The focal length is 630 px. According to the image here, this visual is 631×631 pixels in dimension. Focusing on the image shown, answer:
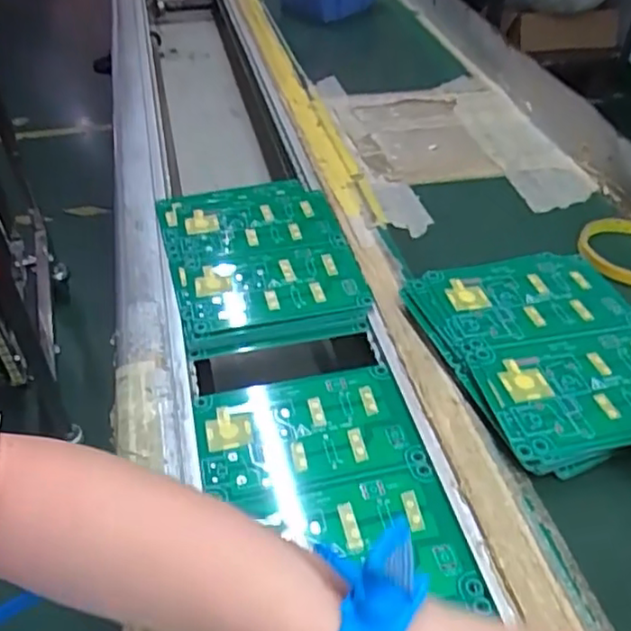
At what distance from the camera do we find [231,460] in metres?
0.391

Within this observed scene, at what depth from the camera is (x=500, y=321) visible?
43.7 cm

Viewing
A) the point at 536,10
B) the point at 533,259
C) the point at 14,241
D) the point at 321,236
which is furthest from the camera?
the point at 536,10

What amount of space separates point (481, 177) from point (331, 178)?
0.152m

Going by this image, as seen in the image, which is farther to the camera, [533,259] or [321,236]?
[321,236]

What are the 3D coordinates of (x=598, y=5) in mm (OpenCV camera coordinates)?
(956, -1044, 2139)

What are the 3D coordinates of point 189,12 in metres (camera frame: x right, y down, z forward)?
(-0.272, -0.656, 1.371)

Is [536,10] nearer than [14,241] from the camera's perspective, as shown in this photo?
No

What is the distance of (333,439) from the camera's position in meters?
0.403

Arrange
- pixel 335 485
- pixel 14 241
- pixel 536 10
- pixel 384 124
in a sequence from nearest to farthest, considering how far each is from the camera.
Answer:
1. pixel 335 485
2. pixel 384 124
3. pixel 14 241
4. pixel 536 10

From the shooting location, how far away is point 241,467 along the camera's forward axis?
38.7 centimetres

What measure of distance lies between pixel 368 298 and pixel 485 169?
24.6 centimetres

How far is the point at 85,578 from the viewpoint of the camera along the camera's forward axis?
0.277m

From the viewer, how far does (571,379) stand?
0.402 metres

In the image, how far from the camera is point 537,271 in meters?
0.485

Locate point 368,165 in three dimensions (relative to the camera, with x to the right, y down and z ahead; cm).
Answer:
(5.4, -15.3, 64.8)

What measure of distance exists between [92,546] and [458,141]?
56.6 centimetres

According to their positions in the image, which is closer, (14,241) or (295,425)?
(295,425)

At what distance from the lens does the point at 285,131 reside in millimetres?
731

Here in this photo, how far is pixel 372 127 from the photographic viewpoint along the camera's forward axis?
71.9 centimetres

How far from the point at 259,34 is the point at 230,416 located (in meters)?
0.813

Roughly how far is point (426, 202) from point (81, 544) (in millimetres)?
439

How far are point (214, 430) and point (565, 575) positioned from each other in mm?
219
